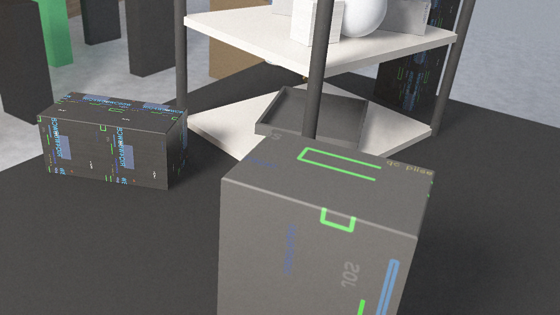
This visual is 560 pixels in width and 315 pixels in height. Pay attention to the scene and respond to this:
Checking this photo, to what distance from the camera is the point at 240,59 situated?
273.9 cm

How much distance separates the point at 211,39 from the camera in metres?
2.792

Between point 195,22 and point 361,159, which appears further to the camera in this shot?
point 195,22

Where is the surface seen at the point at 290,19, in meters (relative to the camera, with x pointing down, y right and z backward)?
(-0.170, 0.013, -0.587)

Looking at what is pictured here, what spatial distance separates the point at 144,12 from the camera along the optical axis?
8.688ft

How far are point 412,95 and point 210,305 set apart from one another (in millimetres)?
482

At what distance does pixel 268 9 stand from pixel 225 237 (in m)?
0.456

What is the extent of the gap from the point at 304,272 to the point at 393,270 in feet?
0.140

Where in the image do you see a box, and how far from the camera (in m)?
(114, 140), 0.470 m

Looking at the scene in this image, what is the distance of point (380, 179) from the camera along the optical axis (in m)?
0.231

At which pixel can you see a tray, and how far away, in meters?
(331, 119), 0.652 meters

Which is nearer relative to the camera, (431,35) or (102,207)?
(102,207)

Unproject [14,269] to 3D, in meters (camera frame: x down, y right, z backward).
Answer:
(0.089, -0.211, -0.379)

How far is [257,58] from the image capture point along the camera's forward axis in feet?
8.775

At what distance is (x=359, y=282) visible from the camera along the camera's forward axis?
21.5 cm

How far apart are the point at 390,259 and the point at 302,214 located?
0.042 meters

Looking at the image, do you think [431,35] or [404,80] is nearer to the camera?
[431,35]

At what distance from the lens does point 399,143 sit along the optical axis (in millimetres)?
612

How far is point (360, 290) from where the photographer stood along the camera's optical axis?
0.217 metres
